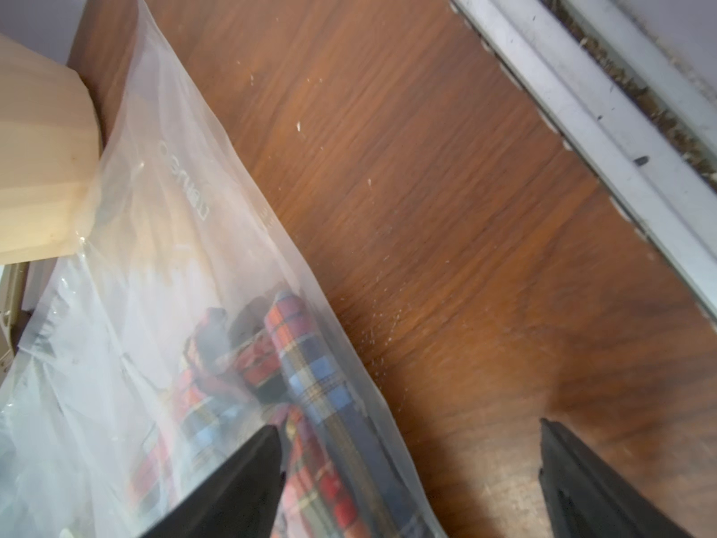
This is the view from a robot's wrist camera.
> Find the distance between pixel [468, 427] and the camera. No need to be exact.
4 in
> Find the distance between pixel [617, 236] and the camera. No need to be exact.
3 in
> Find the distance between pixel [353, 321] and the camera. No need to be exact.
5 in
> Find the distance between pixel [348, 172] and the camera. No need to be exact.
6 in
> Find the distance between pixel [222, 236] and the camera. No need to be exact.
7 in
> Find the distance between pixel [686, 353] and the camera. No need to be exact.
3 in
